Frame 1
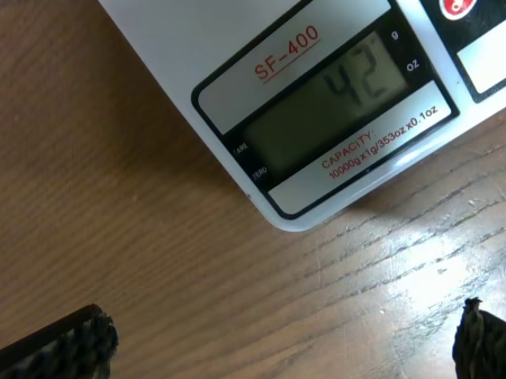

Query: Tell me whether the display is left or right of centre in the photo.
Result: right
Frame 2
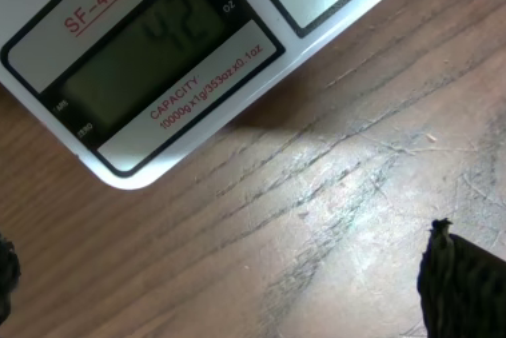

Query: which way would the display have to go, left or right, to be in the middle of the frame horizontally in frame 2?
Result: right
